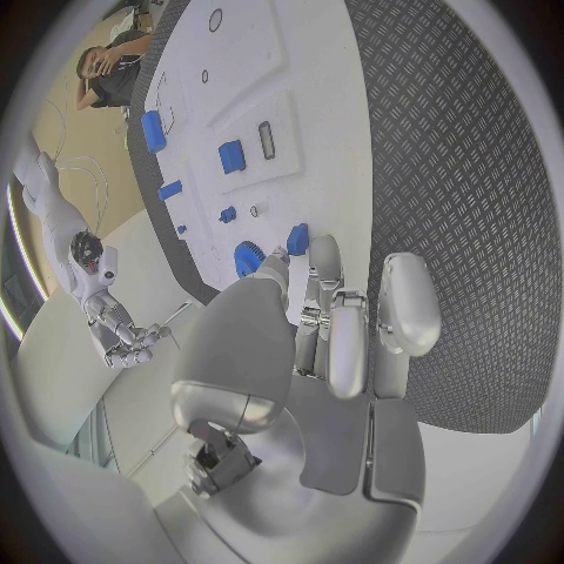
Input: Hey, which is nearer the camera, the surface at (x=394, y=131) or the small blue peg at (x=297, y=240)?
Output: surface at (x=394, y=131)
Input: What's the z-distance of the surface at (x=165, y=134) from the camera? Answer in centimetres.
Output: 17.3
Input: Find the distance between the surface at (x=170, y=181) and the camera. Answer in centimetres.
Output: 21.5
